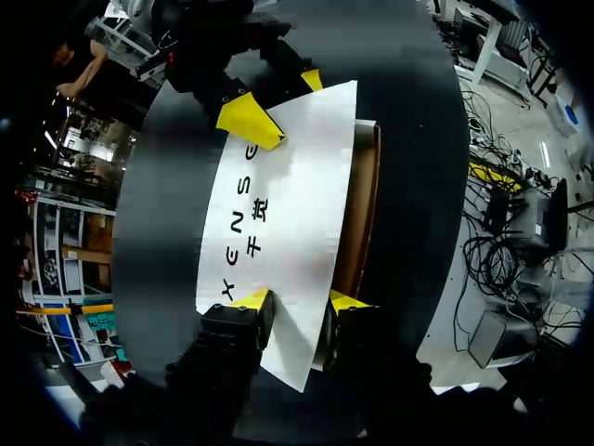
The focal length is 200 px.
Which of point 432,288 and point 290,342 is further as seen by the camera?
point 432,288

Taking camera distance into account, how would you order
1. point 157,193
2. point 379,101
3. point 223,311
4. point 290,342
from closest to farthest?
point 223,311 < point 290,342 < point 379,101 < point 157,193

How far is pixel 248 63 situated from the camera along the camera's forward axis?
241 mm

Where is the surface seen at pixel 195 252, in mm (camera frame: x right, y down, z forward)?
(-132, 43, 224)

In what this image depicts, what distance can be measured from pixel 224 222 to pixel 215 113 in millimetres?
84

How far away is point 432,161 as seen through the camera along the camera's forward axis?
0.144 m

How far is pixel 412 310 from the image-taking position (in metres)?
0.137

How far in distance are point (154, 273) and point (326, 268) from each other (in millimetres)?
317

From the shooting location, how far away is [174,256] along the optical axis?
0.786 ft

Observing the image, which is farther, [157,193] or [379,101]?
[157,193]

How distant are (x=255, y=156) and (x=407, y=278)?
0.160m

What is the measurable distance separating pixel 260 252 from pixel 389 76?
0.745 ft

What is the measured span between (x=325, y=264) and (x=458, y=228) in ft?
0.444

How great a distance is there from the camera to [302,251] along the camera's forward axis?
9.8 centimetres

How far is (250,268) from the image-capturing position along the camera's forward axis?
0.385 feet

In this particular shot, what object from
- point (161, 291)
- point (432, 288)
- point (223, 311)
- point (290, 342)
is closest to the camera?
point (223, 311)

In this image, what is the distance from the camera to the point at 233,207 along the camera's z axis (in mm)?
143

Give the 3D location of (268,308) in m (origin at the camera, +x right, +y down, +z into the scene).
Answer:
(-0.016, 0.048, 0.095)

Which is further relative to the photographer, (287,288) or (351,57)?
(351,57)

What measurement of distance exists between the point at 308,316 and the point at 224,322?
0.146ft

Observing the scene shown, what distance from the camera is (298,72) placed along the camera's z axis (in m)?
0.113

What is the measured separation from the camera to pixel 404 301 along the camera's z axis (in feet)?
0.463

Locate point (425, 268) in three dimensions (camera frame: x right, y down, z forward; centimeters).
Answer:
(10.9, 4.2, 13.9)
